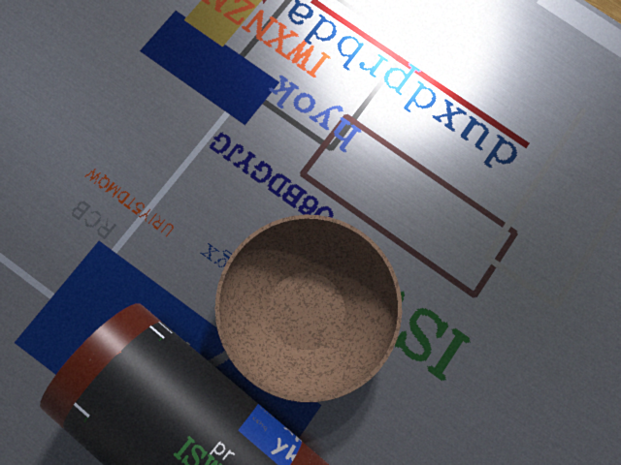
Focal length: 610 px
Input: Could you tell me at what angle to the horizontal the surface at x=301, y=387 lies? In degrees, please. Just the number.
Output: 58
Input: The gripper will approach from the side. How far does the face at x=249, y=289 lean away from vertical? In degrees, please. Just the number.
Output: 48
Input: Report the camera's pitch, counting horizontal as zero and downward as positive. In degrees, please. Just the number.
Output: 77
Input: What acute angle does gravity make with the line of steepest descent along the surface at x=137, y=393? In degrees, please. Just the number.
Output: 80
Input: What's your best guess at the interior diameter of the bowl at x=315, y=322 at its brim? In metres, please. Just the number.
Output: 0.095
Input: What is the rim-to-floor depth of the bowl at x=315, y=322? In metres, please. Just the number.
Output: 0.031
